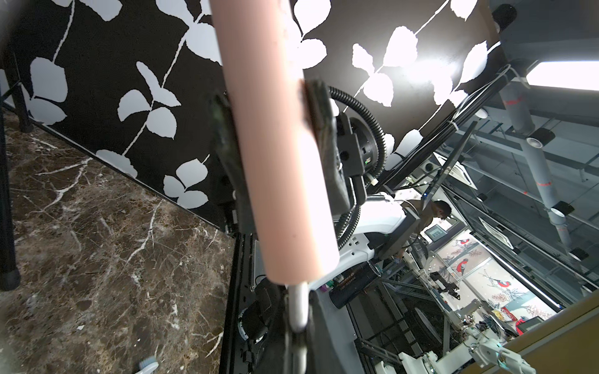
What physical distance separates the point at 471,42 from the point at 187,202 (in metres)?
0.94

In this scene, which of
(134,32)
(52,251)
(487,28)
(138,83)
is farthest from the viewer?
(487,28)

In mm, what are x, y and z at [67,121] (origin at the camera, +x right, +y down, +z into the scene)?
(-578, -143, 533)

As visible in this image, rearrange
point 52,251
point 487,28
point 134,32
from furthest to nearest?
point 487,28 → point 134,32 → point 52,251

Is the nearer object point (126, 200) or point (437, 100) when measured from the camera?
point (126, 200)

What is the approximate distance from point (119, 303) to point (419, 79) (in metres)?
0.84

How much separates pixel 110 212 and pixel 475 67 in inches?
39.74

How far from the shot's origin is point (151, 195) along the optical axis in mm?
553

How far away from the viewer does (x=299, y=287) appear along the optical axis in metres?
0.07

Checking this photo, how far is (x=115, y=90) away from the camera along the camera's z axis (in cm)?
52.2

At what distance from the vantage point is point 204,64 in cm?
52.6

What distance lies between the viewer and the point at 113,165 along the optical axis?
1.941 feet

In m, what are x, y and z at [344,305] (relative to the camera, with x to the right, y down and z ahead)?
(0.199, 0.460, 0.828)

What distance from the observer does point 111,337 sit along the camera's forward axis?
12.36 inches

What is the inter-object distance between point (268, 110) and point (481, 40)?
81.9 centimetres

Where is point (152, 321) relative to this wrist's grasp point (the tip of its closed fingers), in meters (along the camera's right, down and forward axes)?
(-0.246, 0.179, 0.269)

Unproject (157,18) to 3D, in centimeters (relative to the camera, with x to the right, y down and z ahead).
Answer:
(-31.0, -34.5, 47.4)

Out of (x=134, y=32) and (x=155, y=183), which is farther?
(x=155, y=183)

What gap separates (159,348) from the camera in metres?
0.35

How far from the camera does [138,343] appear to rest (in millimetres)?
331

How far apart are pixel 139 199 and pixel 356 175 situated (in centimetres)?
56.6

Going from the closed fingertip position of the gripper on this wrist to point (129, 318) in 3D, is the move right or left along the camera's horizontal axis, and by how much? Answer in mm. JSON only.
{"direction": "left", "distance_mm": 271}

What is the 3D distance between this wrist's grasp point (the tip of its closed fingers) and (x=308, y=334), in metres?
0.03

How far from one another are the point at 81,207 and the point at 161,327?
0.882 ft

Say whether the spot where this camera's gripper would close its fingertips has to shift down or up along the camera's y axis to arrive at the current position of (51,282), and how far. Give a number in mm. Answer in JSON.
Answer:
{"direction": "down", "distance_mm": 90}

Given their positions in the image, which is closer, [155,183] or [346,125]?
[346,125]

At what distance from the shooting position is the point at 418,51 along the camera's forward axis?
1.874 feet
